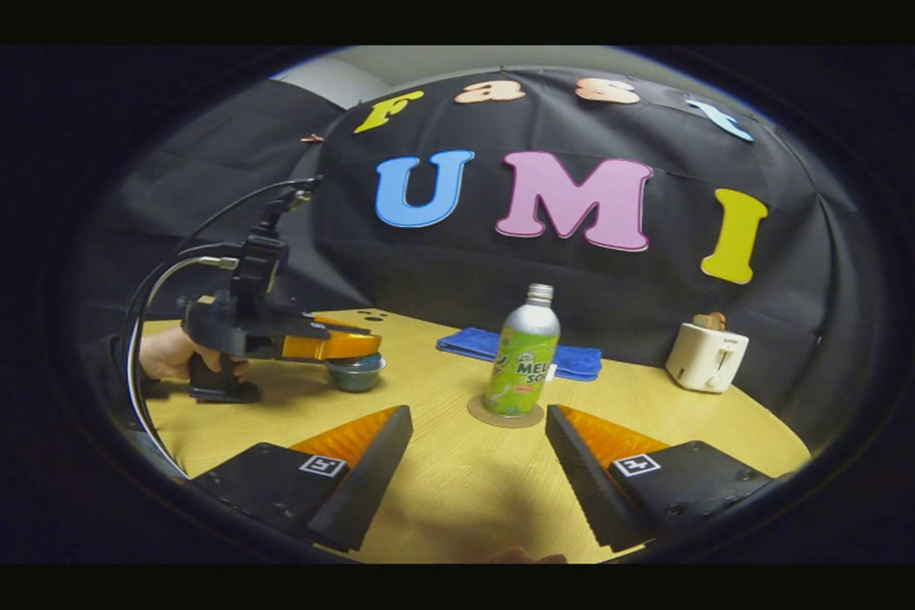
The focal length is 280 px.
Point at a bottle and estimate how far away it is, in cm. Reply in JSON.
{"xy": [529, 331], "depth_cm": 29.2}
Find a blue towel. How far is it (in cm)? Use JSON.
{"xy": [577, 361], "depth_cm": 54.1}
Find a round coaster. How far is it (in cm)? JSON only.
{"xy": [506, 422], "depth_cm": 30.6}
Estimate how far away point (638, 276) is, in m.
0.553
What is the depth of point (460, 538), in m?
0.135
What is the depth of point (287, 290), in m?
0.837
